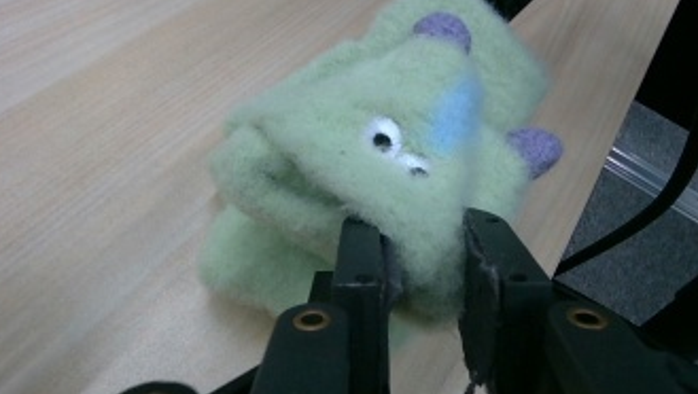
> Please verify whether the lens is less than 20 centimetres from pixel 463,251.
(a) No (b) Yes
b
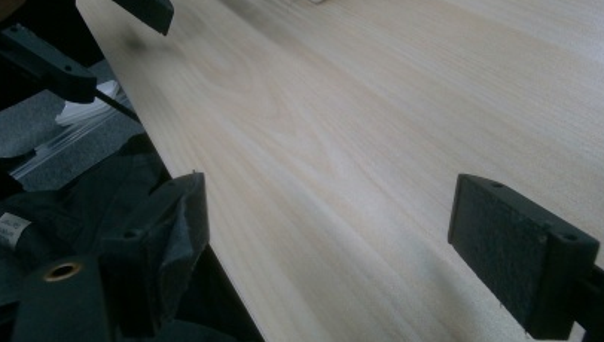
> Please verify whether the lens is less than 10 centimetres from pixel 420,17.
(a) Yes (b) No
b
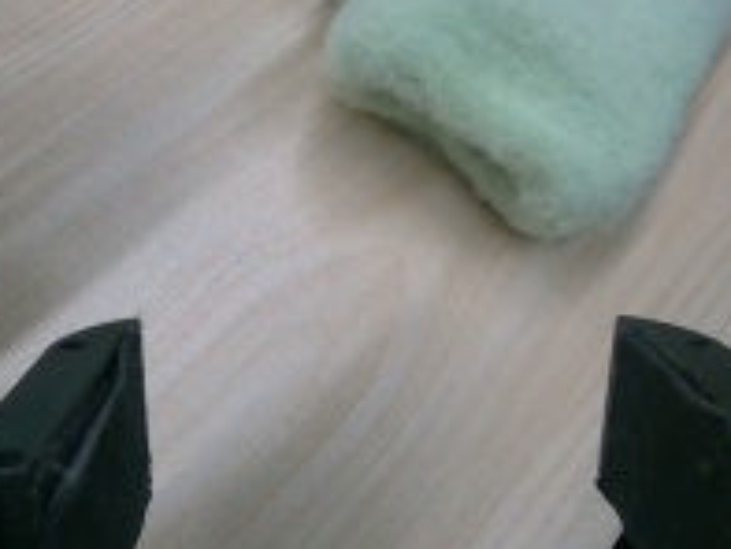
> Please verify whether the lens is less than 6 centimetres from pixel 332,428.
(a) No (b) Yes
a
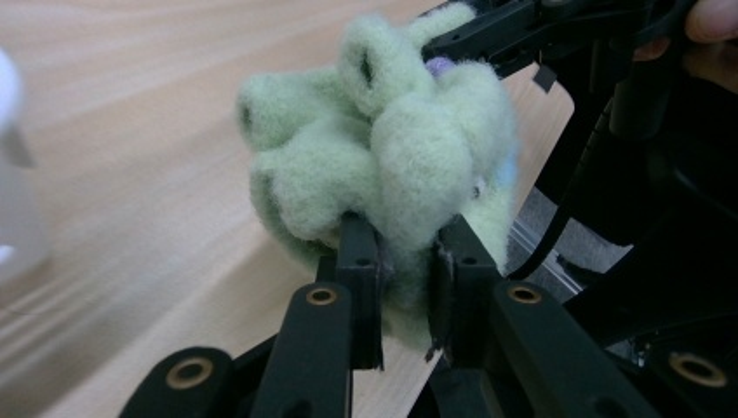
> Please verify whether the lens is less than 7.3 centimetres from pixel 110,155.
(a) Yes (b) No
b
